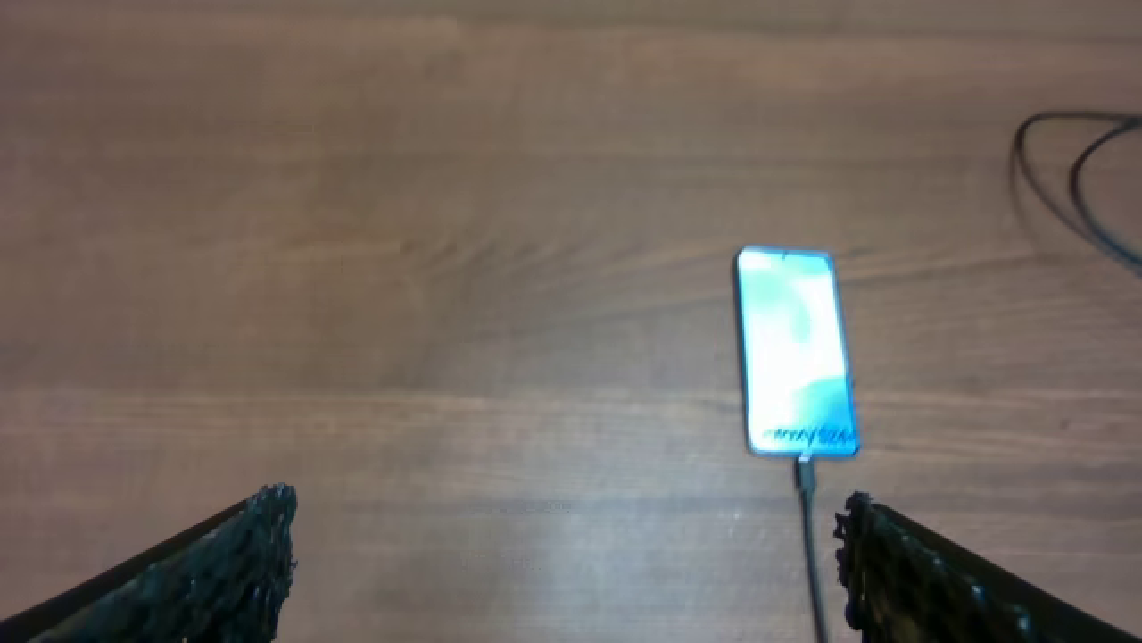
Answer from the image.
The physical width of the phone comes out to 7.6 centimetres.
